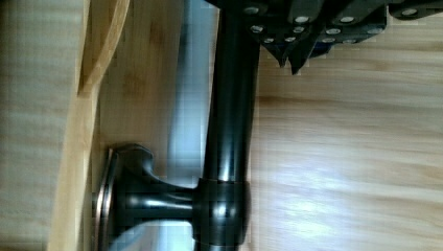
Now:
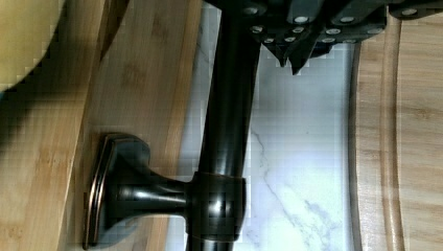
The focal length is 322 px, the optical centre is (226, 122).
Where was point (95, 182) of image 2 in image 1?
moved
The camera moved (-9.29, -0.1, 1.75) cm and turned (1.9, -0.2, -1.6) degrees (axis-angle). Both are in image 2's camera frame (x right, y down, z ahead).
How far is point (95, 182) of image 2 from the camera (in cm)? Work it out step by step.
Same point in image 1: it moved, so can't triangulate
Estimated depth ≈ 11.6 cm
